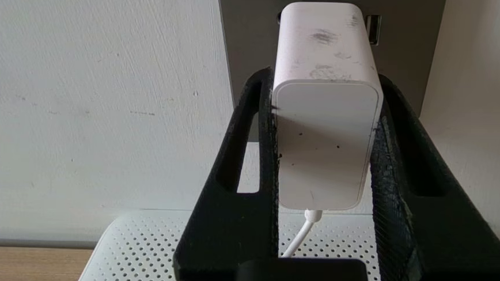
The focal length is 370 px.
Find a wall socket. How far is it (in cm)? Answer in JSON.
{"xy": [264, 0], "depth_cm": 13.5}
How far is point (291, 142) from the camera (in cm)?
11.2
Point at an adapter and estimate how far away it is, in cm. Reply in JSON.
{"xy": [325, 105], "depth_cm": 10.3}
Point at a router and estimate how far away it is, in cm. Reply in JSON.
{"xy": [136, 254], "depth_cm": 20.4}
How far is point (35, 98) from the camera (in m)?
0.182
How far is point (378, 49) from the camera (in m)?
0.145
